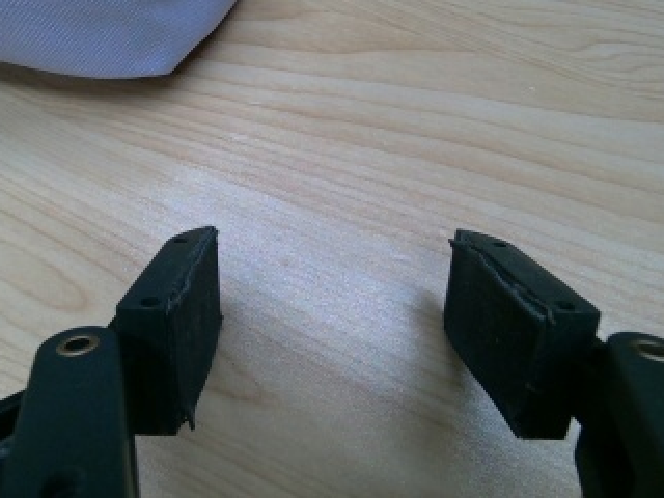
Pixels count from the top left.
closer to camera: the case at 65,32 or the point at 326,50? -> I'd say the case at 65,32.
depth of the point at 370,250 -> I'd say 0.120 m.
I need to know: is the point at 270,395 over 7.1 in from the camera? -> nope
